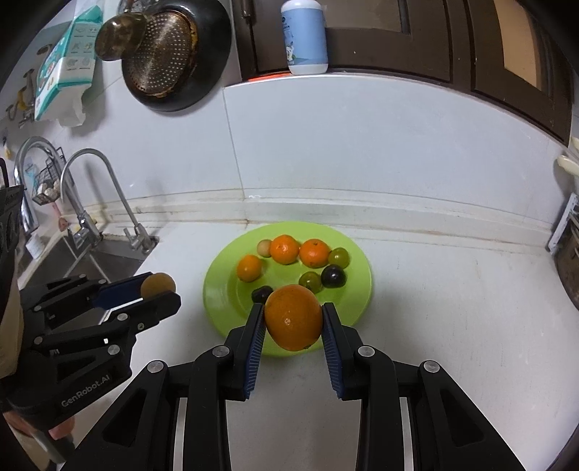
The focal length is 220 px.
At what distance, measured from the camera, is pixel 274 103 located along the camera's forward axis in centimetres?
26.9

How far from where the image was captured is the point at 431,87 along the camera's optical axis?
200 millimetres

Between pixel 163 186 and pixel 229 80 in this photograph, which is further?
pixel 163 186

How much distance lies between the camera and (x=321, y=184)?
1.139 feet

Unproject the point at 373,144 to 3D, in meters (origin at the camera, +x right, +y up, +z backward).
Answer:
(0.118, 0.151, -0.283)

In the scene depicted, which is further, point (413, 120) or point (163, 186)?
point (163, 186)

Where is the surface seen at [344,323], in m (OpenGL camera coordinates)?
(0.055, -0.079, -0.225)

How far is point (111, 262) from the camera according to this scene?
394mm

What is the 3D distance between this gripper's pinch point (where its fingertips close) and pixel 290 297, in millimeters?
25

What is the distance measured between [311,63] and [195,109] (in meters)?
0.195

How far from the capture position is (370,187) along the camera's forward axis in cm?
33.2

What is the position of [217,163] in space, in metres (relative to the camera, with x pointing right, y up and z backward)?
(-0.131, 0.149, -0.356)

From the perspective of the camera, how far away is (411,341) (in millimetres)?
212

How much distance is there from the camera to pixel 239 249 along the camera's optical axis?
0.331 metres

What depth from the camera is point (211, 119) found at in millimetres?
298

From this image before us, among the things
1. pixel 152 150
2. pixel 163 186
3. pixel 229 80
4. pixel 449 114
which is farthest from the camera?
pixel 163 186

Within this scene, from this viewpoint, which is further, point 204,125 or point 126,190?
point 126,190

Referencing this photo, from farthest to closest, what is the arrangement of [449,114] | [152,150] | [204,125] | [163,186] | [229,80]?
[163,186] > [152,150] > [204,125] > [229,80] > [449,114]

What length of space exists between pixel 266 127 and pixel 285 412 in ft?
1.190

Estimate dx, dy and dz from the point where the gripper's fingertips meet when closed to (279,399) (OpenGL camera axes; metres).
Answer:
(-0.013, -0.112, -0.055)

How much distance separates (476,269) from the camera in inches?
10.56

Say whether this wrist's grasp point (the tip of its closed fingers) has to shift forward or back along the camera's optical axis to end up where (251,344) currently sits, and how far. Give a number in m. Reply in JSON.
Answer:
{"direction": "back", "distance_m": 0.044}

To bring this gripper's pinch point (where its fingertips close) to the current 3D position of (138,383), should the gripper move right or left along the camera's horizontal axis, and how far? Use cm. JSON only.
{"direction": "left", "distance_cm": 5.5}

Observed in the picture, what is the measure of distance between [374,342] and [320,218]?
0.224 metres

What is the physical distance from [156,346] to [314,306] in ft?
0.802

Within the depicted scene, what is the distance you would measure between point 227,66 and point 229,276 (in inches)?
12.66

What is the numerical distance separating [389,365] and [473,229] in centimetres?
39.0
